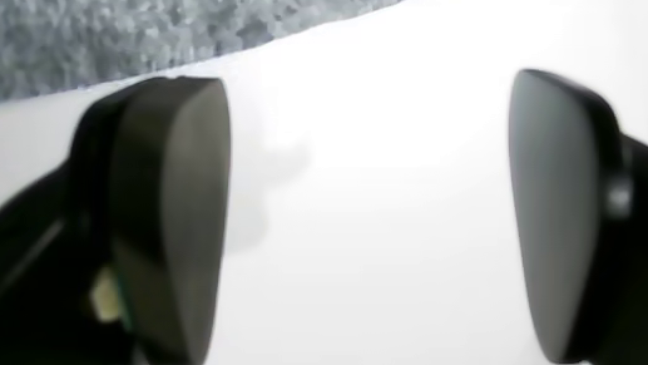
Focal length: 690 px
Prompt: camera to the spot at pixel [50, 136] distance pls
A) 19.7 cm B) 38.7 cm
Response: A) 19.7 cm

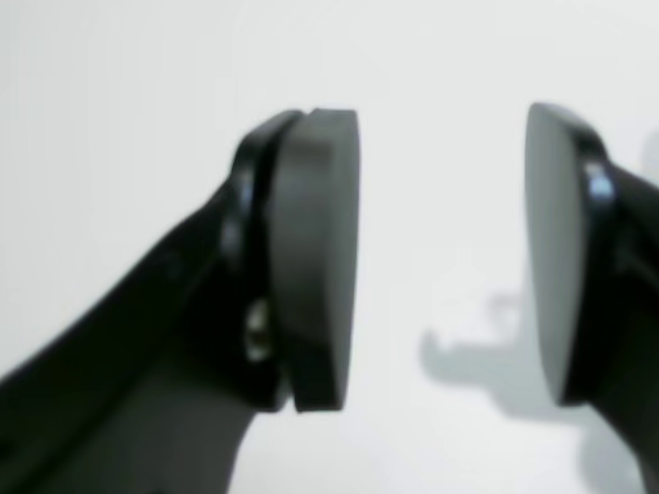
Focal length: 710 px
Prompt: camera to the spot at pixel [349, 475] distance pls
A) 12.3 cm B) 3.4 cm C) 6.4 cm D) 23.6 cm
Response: D) 23.6 cm

